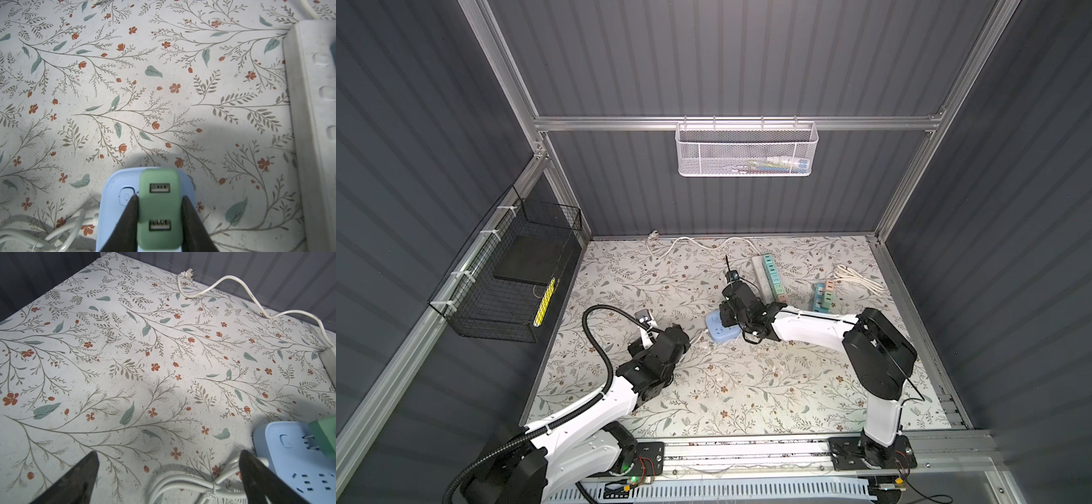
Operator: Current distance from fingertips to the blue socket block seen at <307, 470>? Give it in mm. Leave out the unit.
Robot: 207
